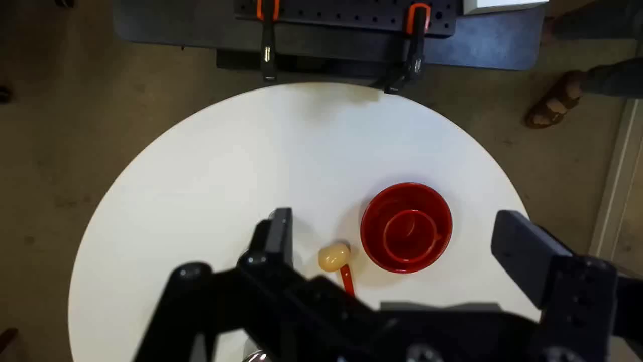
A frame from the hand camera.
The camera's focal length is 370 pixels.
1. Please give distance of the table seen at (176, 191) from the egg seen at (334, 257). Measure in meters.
0.30m
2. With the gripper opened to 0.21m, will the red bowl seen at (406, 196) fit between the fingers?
yes
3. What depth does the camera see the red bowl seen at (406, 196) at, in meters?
0.64m
